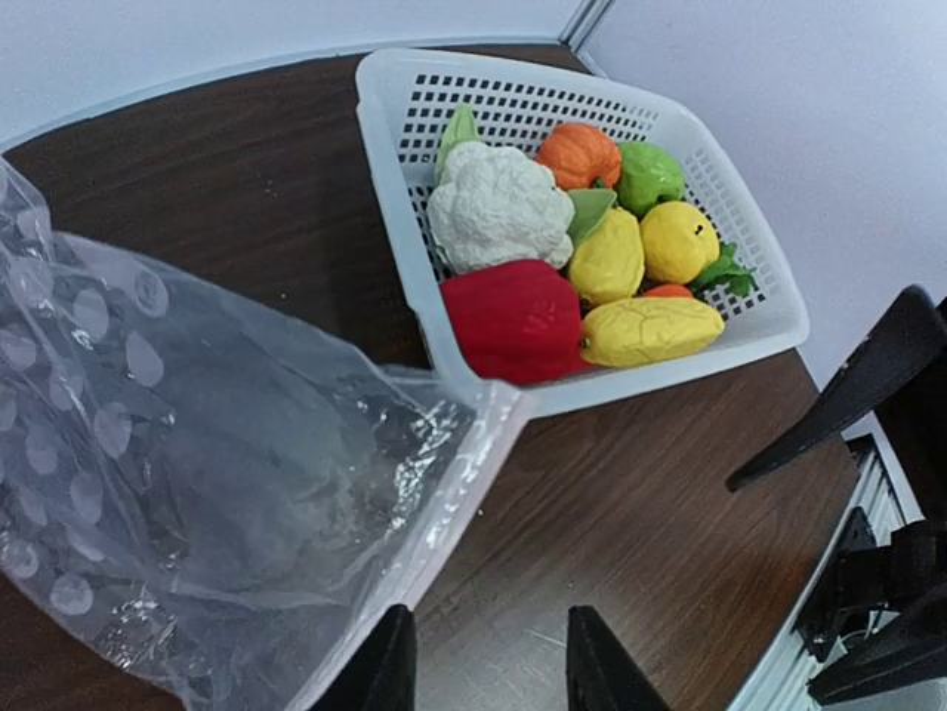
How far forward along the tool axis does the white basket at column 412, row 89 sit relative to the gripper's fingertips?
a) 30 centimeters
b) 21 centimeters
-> a
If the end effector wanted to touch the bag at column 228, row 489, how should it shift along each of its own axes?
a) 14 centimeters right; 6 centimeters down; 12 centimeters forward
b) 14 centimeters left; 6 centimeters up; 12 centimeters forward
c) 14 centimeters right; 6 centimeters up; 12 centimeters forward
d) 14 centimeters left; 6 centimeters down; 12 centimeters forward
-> d
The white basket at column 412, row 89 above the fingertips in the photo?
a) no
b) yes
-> b
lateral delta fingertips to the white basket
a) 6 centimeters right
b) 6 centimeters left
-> b
